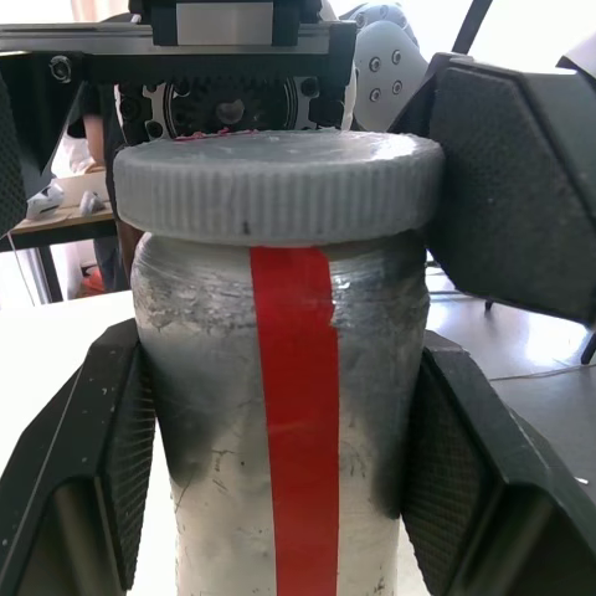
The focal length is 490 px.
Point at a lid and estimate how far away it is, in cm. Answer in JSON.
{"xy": [279, 186], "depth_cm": 5.7}
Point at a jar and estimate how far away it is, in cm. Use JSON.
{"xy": [279, 411], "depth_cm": 6.7}
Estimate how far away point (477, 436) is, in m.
0.06
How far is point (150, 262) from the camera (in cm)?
7.1
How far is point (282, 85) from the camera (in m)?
0.11
